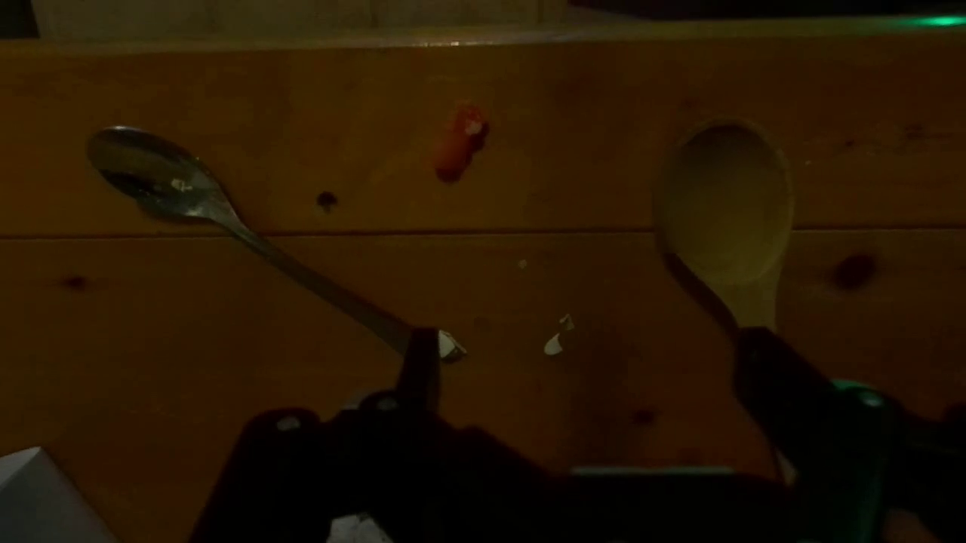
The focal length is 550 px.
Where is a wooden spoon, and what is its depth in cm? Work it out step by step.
Pixel: (722, 198)
Edges: (710, 290), (737, 123)
Apparent span = sqrt((737 - 710)^2 + (290 - 123)^2) = 169 px
Physical span ≈ 7.2 cm
Depth = focal length * physical span / apparent span = 550 * 7.2 / 169 = 23.4 cm
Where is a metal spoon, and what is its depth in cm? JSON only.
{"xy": [152, 170], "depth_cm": 23.7}
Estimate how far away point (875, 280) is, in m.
0.257
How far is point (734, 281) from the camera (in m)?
0.247
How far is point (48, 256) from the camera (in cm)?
27.3
